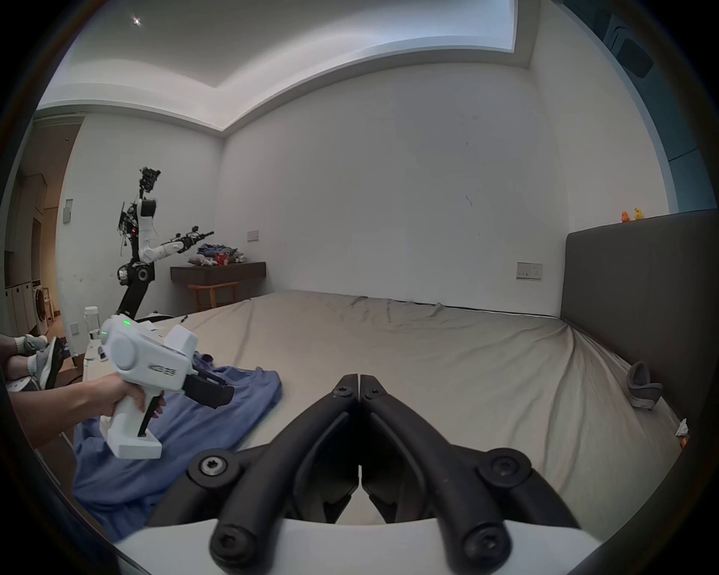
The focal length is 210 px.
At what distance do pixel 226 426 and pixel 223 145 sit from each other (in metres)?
3.018

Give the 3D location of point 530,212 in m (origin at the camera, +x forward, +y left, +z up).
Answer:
(0.929, -1.004, 0.441)

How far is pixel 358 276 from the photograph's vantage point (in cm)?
143.3

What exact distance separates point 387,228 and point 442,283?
1.584 ft

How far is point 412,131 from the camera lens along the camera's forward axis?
1.134m

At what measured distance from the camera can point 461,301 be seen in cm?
118.5

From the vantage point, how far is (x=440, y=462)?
0.147 ft

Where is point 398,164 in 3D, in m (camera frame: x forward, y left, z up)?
(1.213, -0.253, 0.802)

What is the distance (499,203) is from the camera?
1.007 meters

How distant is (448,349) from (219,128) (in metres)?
3.074

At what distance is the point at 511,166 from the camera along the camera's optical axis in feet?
3.039

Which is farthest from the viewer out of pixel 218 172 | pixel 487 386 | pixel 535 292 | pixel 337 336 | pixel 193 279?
pixel 218 172

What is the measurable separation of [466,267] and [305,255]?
1149mm

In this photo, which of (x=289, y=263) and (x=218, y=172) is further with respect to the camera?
(x=218, y=172)

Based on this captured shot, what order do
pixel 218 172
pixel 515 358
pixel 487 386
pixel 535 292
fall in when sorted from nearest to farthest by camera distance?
pixel 487 386
pixel 515 358
pixel 535 292
pixel 218 172

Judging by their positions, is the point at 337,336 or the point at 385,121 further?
the point at 385,121

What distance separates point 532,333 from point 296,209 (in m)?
1.730

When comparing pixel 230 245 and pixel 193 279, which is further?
pixel 230 245

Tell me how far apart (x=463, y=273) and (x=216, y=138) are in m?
3.036

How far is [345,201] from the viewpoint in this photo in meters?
1.398

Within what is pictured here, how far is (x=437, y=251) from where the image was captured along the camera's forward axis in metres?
1.207

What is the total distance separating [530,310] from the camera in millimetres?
1007

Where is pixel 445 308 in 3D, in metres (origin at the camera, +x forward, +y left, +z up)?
(1.172, -0.501, -0.118)
